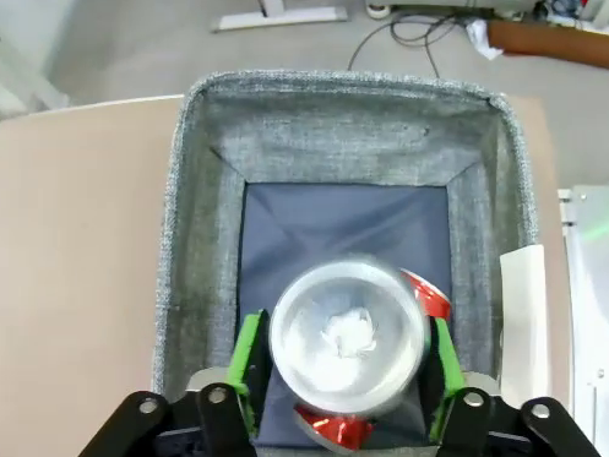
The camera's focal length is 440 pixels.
Give a pixel on a silver can, and its distance along the optical axis in centimeters. It may not be in the frame, in which case answer "absent". column 348, row 339, 12.6 cm
Does the basket at column 205, row 229 fall at a range of less than 15 cm from the camera? It may not be in the frame, in which case answer "absent". no
